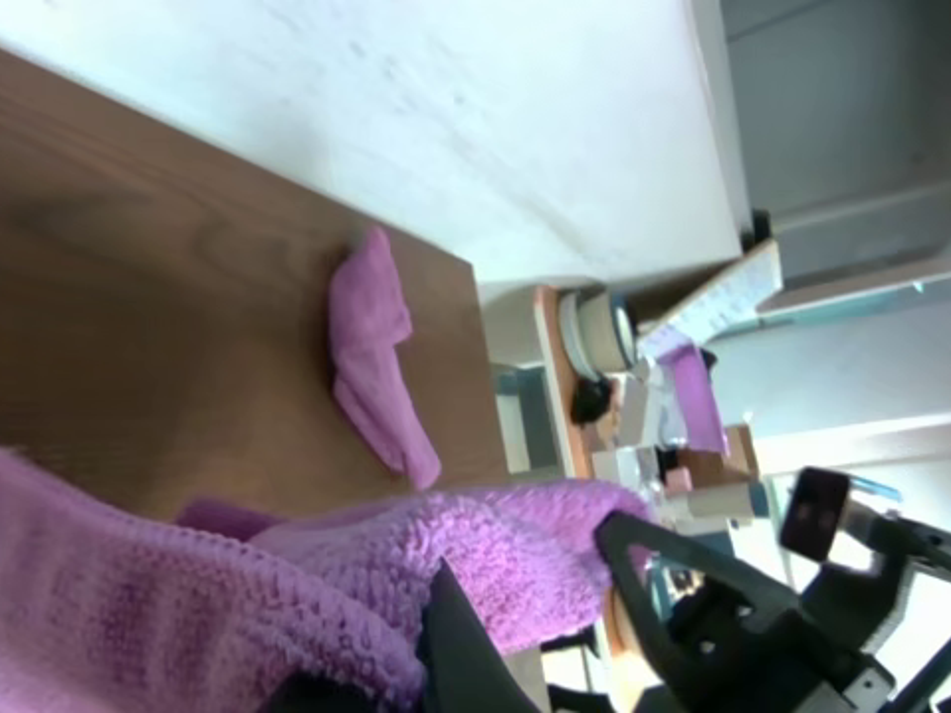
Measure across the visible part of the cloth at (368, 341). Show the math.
Physical size ≈ 21.5 cm
Endpoints: (350, 255), (395, 468)
Apparent size = √((395 - 350)² + (468 - 255)²) = 218 px
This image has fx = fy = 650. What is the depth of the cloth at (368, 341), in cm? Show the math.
Distance from the camera = focal length × physical size / apparent size = 650 × 21.5 / 218 = 64.1 cm
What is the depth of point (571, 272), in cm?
120.2
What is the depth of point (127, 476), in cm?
39.4
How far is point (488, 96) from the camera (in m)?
0.588
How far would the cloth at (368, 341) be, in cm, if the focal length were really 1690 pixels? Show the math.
Distance from the camera = focal length × physical size / apparent size = 1690 × 21.5 / 218 = 166.7 cm
